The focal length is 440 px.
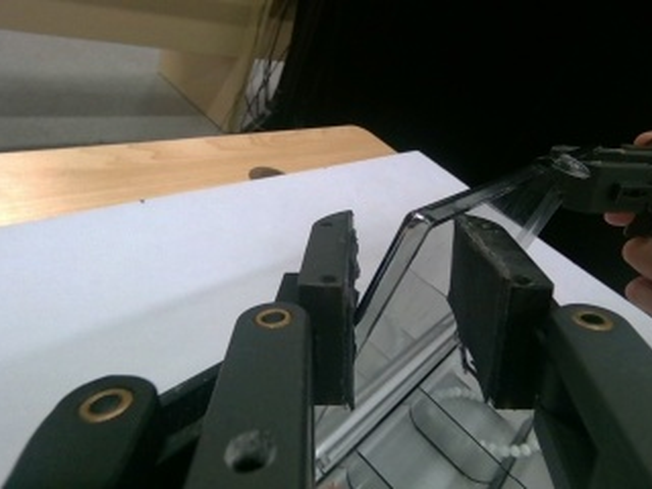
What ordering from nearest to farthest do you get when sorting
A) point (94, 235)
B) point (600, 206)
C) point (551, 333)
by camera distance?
point (551, 333), point (600, 206), point (94, 235)

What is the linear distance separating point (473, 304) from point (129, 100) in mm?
1958

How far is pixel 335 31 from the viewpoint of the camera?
1.300 meters

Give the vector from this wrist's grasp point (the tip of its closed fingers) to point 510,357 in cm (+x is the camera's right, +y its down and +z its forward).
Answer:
(1.4, 1.4, -3.5)

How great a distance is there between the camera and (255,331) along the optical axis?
6.9 cm

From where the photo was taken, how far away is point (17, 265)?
0.805 ft

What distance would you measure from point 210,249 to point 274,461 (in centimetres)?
27.1

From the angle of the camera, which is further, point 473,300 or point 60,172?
point 60,172

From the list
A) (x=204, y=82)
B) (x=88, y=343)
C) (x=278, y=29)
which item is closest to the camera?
(x=88, y=343)

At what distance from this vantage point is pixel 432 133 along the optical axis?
113.0 centimetres

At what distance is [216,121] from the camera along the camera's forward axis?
73.86 inches

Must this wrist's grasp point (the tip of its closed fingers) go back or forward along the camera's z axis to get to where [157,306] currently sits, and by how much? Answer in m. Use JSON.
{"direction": "forward", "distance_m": 0.145}

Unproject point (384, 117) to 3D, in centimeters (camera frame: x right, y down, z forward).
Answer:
(16.6, -36.0, 123.7)

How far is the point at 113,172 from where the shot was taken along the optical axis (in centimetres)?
37.0

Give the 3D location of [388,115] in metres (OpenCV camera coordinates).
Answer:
(0.176, -0.362, 1.225)

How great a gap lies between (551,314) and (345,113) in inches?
52.57

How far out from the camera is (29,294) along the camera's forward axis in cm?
23.4

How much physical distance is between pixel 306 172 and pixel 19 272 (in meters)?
0.259

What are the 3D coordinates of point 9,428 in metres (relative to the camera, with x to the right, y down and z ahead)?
(-0.127, 0.074, 0.185)

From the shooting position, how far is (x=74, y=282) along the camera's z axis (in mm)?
249

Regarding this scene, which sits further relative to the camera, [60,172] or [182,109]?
[182,109]

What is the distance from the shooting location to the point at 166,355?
234 mm

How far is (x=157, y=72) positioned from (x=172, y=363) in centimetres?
212.5

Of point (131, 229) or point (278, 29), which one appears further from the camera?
point (278, 29)

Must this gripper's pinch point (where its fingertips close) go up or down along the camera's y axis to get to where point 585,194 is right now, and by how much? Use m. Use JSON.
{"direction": "up", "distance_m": 0.028}

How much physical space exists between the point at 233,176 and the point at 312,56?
1090 millimetres

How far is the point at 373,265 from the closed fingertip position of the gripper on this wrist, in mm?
249
